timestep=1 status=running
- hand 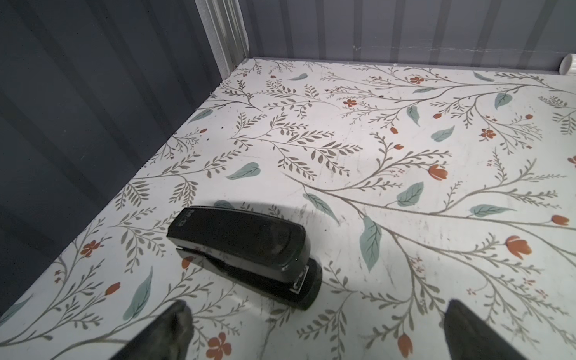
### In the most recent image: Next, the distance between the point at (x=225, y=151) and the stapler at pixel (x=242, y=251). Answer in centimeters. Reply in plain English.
Looks like 14.6cm.

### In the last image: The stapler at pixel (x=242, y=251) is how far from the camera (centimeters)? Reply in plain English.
Estimated at 15.3cm.

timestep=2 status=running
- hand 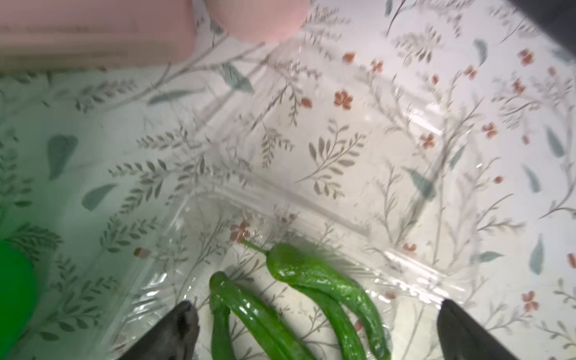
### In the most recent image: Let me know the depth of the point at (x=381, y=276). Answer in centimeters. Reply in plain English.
Estimated at 19.1cm.

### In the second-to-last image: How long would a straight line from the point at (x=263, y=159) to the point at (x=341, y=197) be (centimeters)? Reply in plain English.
Close to 8.8cm.

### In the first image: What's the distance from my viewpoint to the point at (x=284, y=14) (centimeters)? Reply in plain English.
Depth: 37.0cm.

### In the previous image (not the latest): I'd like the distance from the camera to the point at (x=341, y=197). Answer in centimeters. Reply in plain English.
It's 21.5cm away.

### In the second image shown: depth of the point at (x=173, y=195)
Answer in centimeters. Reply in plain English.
It's 19.5cm away.

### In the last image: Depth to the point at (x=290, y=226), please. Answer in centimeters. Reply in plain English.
19.4cm.

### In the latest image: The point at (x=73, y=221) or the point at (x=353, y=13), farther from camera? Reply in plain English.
The more distant is the point at (x=353, y=13).

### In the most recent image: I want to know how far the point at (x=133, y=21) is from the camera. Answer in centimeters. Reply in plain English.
Maybe 18.4cm.

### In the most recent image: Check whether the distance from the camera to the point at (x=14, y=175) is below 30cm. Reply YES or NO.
YES.

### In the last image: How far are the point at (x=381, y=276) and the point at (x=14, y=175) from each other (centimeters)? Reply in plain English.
Around 25.8cm, point to point.

